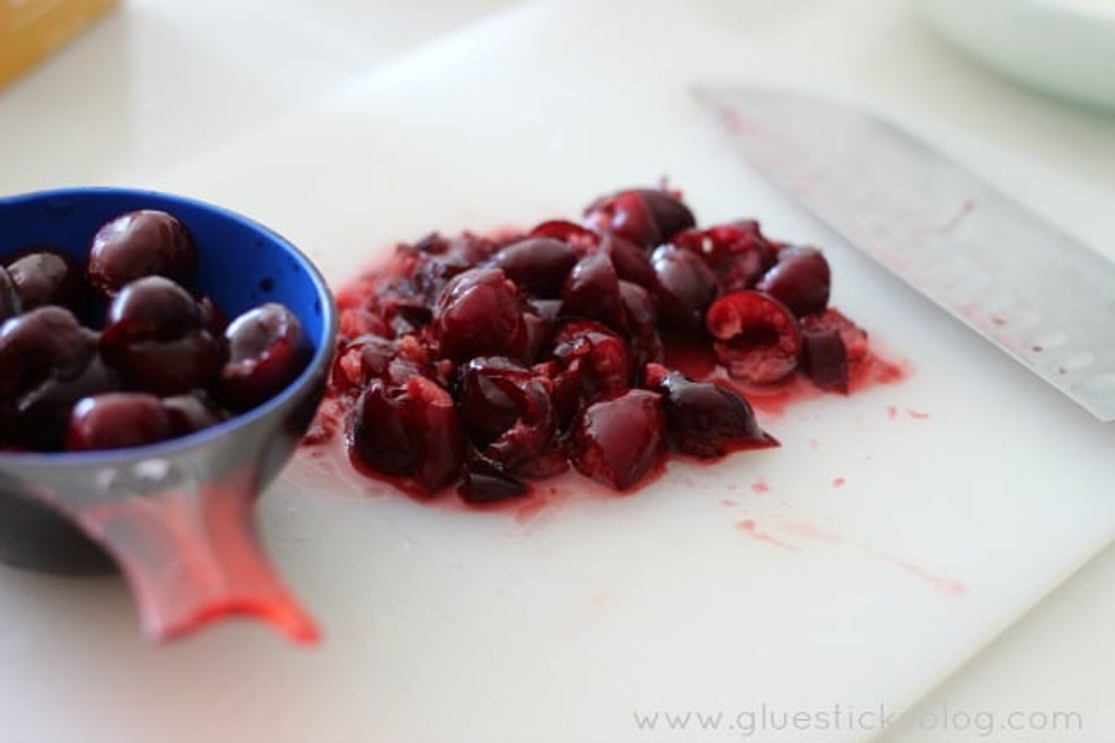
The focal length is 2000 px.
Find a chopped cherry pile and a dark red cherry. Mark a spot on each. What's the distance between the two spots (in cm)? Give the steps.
Chopped cherry pile: at (575, 349), depth ≈ 38.6 cm
Dark red cherry: at (705, 416), depth ≈ 38.0 cm
Offset across the image ≈ 2.8 cm
Depth offset = 38.6 - 38.0 = 0.6 cm
Total distance = √(offset across the image² + depth offset²) = √(2.8² + 0.6²) = 2.9 cm
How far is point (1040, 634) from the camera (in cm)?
36.6
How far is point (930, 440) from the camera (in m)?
0.399
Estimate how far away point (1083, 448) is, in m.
0.399
